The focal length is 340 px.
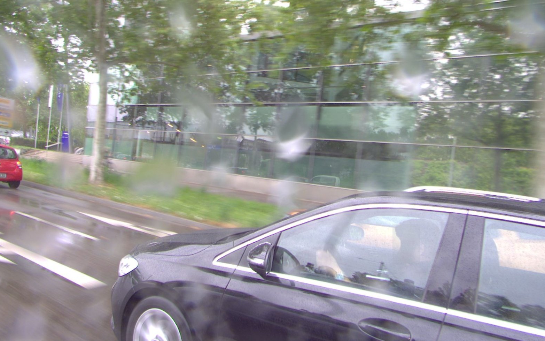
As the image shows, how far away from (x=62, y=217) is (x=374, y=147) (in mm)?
23111

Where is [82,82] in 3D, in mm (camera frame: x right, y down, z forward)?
(-11415, -5063, 20236)

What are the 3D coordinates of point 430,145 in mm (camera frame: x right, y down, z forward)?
(7443, -1111, 16521)

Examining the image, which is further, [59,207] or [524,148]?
[524,148]

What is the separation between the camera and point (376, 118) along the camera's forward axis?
30.0 m

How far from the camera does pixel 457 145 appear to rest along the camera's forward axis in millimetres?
15949

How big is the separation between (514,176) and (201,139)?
88.9ft

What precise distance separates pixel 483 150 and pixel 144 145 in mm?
39548

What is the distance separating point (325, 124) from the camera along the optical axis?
80.3ft

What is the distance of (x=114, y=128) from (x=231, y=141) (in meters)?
12.5

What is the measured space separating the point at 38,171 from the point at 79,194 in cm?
603

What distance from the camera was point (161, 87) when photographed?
18.4 metres

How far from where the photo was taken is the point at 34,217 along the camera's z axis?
7342mm

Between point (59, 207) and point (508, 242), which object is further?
point (59, 207)

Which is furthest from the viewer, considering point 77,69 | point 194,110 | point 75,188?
point 194,110

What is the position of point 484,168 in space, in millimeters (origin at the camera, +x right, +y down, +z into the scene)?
(9241, -60, 15413)

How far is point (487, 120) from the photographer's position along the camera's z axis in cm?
1546

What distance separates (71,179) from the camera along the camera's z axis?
14364 mm

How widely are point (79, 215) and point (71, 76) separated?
14.7 metres

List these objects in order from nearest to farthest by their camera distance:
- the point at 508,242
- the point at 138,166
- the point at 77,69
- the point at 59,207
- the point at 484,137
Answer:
the point at 508,242 < the point at 59,207 < the point at 484,137 < the point at 77,69 < the point at 138,166

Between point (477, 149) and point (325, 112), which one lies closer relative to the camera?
point (477, 149)

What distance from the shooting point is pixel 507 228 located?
155cm

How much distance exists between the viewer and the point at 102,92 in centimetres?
1420
